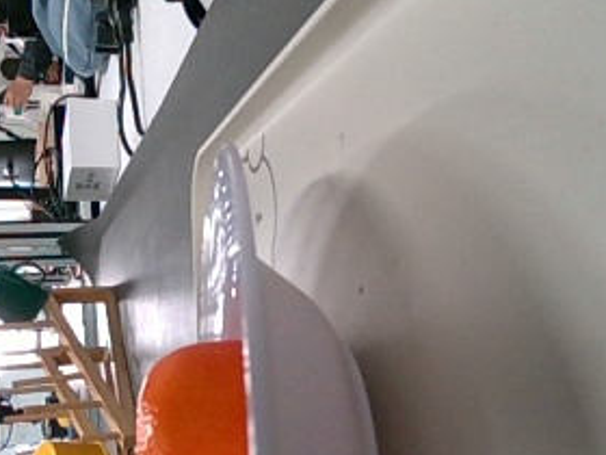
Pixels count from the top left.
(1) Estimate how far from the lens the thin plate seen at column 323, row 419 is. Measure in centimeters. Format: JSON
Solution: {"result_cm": 18}
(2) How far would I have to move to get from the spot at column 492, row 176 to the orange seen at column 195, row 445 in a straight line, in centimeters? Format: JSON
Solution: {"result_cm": 11}
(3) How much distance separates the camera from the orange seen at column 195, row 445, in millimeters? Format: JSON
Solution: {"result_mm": 220}
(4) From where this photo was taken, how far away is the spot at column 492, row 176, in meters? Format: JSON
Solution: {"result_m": 0.17}
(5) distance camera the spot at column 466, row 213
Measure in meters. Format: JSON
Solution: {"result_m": 0.18}
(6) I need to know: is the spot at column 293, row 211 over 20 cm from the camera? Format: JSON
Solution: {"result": true}
